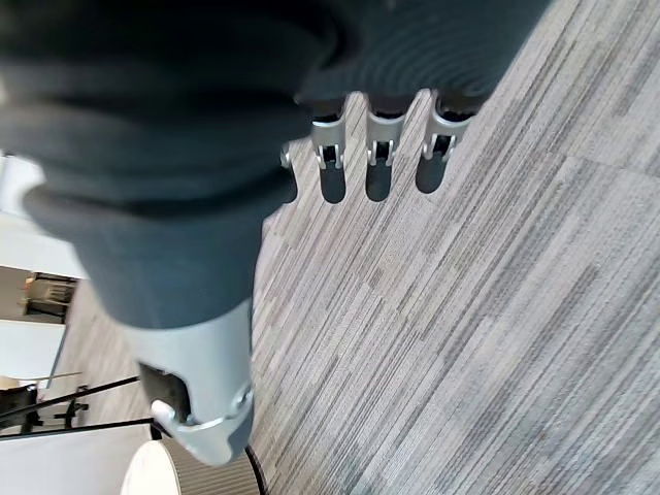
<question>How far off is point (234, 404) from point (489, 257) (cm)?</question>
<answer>Close to 67.7 centimeters.</answer>
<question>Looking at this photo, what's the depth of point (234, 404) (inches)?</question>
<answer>Roughly 3.2 inches from the viewpoint.</answer>
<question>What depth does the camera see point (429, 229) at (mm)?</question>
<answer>About 763 millimeters from the camera.</answer>
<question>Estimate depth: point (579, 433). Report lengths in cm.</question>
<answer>Depth: 49.5 centimeters.</answer>
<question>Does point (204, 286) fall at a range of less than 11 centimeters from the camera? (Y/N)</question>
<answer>Y</answer>
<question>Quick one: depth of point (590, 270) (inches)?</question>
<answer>20.8 inches from the camera.</answer>
